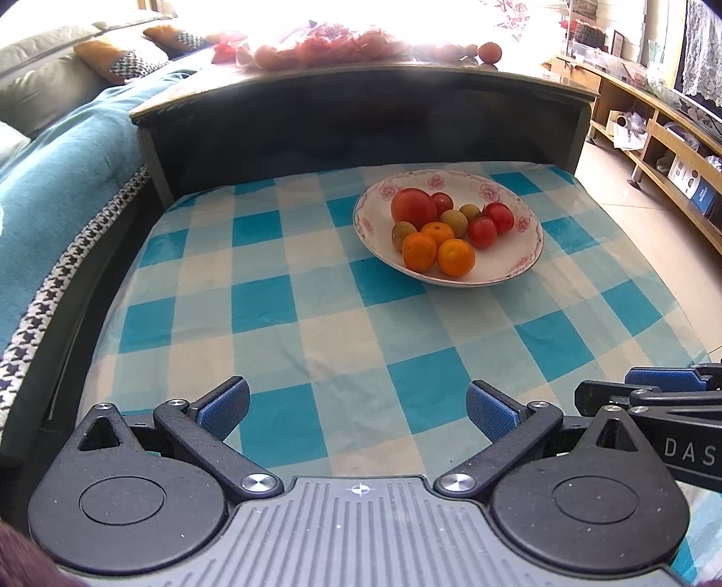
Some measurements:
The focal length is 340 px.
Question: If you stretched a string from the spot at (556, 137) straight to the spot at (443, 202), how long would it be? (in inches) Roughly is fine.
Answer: 11 inches

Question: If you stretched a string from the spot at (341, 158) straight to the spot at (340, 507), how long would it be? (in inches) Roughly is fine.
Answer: 17 inches

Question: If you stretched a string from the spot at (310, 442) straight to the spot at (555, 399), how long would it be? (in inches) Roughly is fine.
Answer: 7 inches

